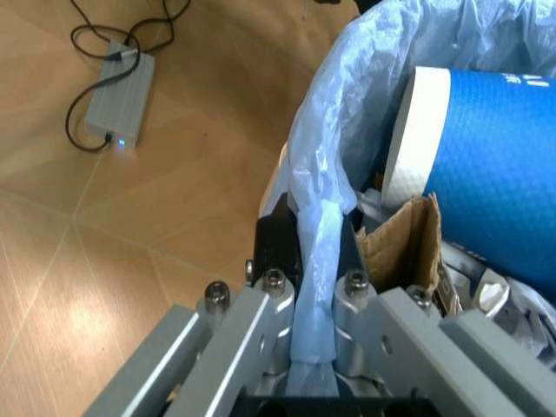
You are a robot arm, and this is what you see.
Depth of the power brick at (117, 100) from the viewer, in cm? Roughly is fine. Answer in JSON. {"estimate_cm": 84}
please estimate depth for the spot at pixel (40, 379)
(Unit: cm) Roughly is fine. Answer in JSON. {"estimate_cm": 62}
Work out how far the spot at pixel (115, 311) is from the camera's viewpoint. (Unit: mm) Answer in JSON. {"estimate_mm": 717}
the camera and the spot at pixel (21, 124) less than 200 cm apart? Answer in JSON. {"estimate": true}
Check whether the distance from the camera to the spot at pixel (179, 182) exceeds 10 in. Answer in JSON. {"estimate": true}
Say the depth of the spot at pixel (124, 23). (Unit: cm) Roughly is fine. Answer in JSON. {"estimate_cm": 97}
